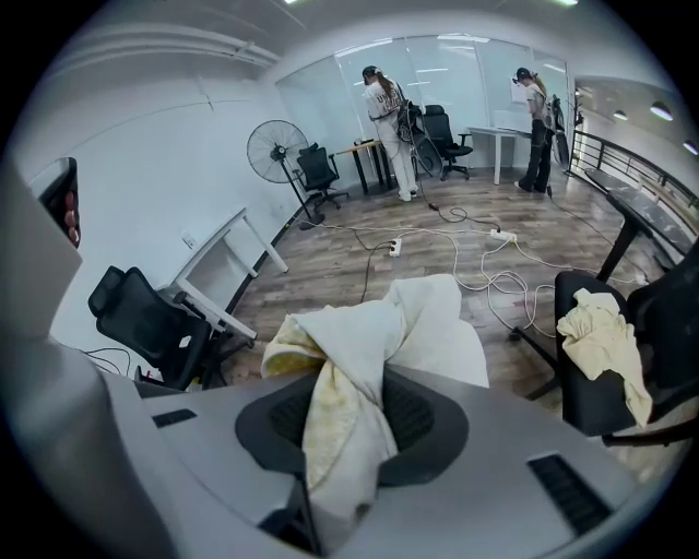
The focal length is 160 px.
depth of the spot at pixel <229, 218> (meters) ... 1.08
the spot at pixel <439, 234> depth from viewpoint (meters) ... 1.42
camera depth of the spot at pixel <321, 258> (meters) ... 1.71
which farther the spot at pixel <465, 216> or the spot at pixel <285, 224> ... spot at pixel <285, 224>
